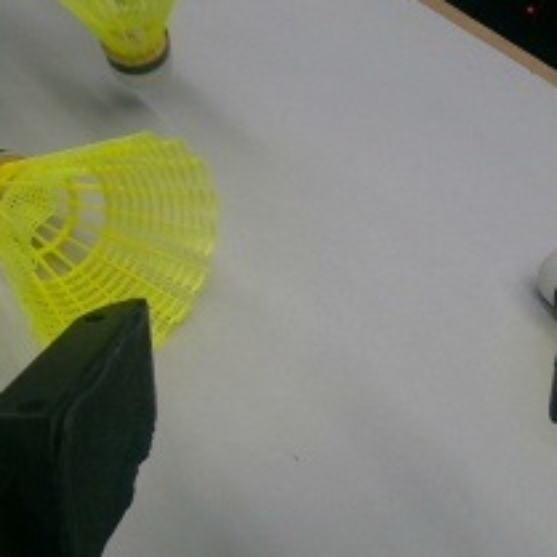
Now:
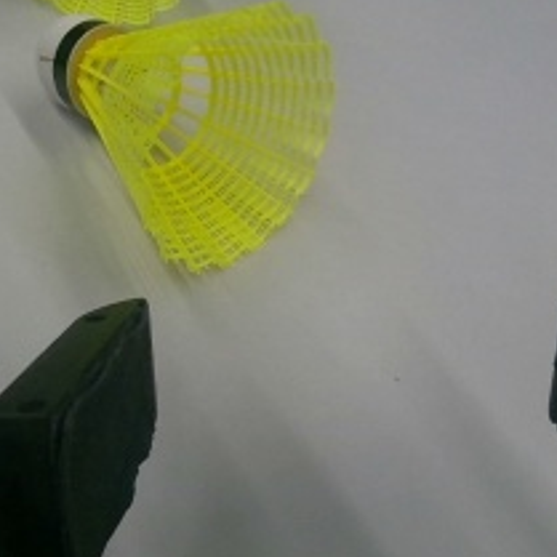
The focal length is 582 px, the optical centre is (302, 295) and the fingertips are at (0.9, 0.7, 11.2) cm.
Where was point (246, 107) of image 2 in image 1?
[139, 217]
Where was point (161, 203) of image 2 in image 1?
[61, 312]
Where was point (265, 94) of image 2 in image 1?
[154, 204]
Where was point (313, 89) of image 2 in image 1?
[196, 196]
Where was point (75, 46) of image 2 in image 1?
out of view
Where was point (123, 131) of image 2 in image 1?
[24, 247]
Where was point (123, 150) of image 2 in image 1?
[24, 264]
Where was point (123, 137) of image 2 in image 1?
[25, 252]
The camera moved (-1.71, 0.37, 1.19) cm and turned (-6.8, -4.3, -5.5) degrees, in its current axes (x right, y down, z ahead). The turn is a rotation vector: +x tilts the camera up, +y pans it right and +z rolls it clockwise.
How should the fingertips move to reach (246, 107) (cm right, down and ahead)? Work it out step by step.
In image 1: (139, 217)
Lens distortion: small
Corrected for the turn = (139, 217) rotated by (6.8, 4.3, 5.5) degrees = (193, 134)
Shift in x = 193 - 246 = -53 px
Pixels from centre = 193 - 302 = -109 px
Depth = (focal length * move right - pixels from centre * move ahead) / shift = (582 * (-1.71) - (-109) * 1.19) / (-53) = (-995.22 - (-129.71)) / (-53) = -865.51 / (-53) = 16.3 cm
Right of the camera = (x - centre x) * depth / focal length = (246 - 302) * 16.3 / 582 = -1.6 cm
Down from the camera = (y - centre y) * depth / focal length = (107 - 295) * 16.3 / 582 = -5.3 cm
Offset = (right, down, depth) - fingertips = (-1.6, -5.3, 16.3) - (0.9, 0.7, 11.2) = (-2.5, -6.0, 5.1) cm
Would closing now pinch that exact spot? no
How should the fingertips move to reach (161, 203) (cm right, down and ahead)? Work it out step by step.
In image 1: (61, 312)
Lens distortion: small
Corrected for the turn = (61, 312) rotated by (6.8, 4.3, 5.5) degrees = (112, 223)
Shift in x = 112 - 161 = -49 px
Pixels from centre = 112 - 302 = -190 px
Depth = (focal length * move right - pixels from centre * move ahead) / shift = (582 * (-1.71) - (-190) * 1.19) / (-49) = (-995.22 - (-226.1)) / (-49) = -769.12 / (-49) = 15.7 cm
Right of the camera = (x - centre x) * depth / focal length = (161 - 302) * 15.7 / 582 = -3.8 cm
Down from the camera = (y - centre y) * depth / focal length = (203 - 295) * 15.7 / 582 = -2.5 cm
Offset = (right, down, depth) - fingertips = (-3.8, -2.5, 15.7) - (0.9, 0.7, 11.2) = (-4.7, -3.2, 4.5) cm
Would closing now pinch that exact spot? no
